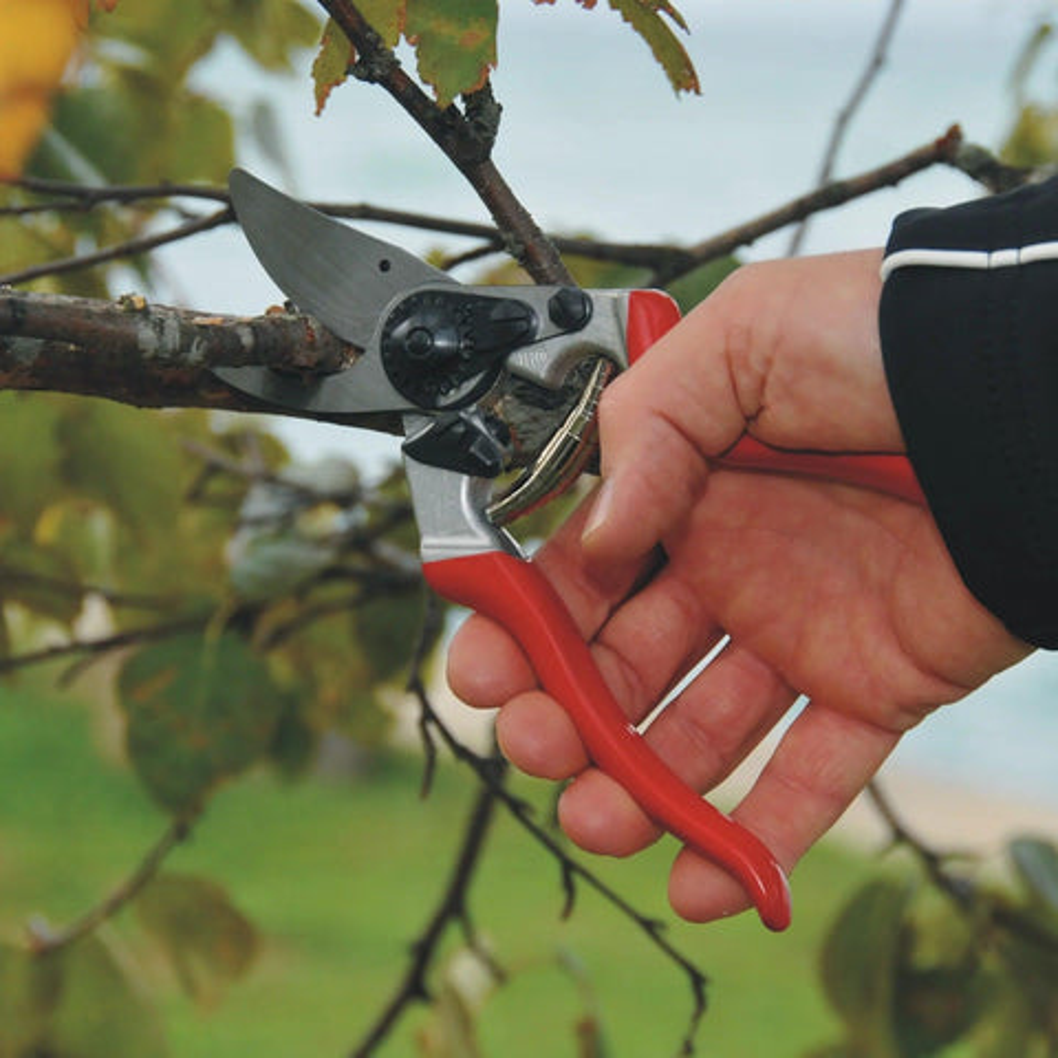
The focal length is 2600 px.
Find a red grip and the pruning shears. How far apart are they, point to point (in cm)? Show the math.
Red grip: at (609, 719), depth ~ 59.8 cm
Pruning shears: at (477, 448), depth ~ 60.7 cm
Difference in the image plane ~ 7.0 cm
Depth difference = 60.7 - 59.8 = 0.9 cm
Total distance = sqrt(difference in the image plane**2 + depth difference**2) = sqrt(7.0**2 + 0.9**2) = 7.1 cm
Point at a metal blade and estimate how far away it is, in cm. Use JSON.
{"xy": [325, 261], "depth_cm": 61.1}
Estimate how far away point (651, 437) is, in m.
0.576
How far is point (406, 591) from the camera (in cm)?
86.6
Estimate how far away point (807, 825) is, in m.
0.629
